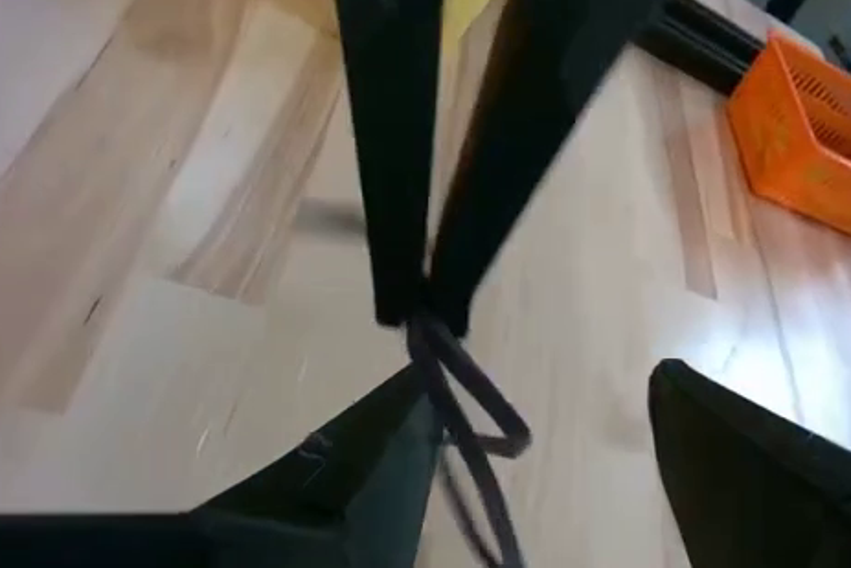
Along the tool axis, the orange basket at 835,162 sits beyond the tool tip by 27.3cm.
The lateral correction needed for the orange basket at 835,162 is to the right.
